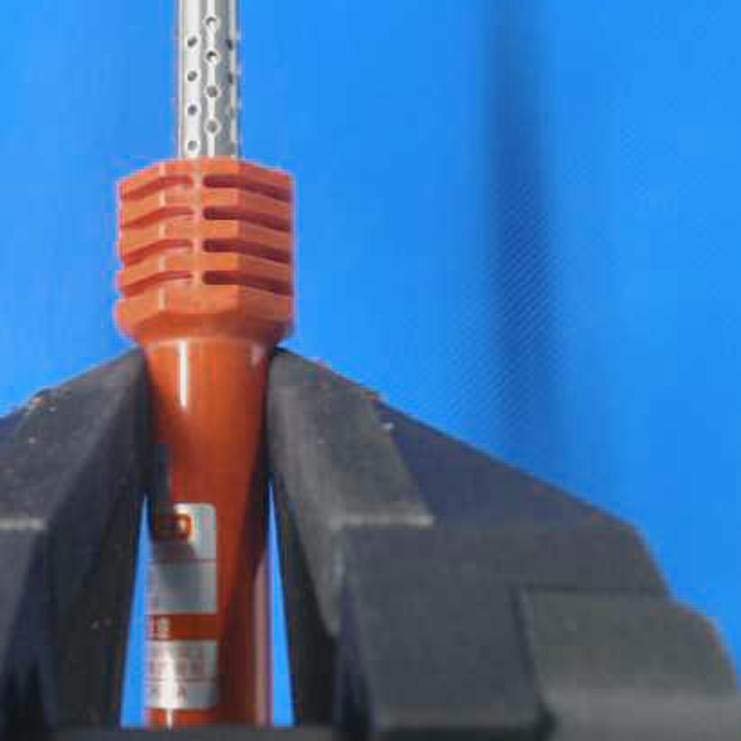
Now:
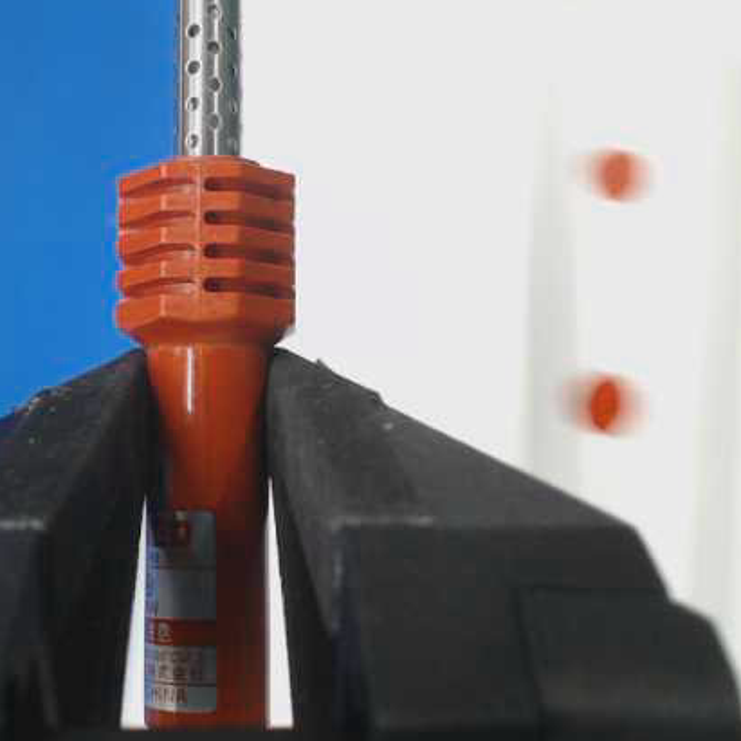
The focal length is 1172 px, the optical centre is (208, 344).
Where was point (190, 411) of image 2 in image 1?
moved
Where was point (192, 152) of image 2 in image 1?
moved
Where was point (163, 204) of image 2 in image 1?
moved
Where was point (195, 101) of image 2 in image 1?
moved
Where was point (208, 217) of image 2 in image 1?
moved
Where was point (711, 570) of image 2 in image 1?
out of view
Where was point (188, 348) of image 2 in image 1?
moved
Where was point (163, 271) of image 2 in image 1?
moved
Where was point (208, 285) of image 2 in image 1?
moved
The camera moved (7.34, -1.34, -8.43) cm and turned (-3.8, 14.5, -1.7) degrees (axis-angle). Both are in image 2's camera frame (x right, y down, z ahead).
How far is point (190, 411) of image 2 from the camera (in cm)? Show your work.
Same point in image 1: it moved, so can't triangulate
Depth by eye ≈ 14.9 cm
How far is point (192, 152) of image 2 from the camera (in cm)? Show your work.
Same point in image 1: it moved, so can't triangulate
Depth by eye ≈ 15.4 cm
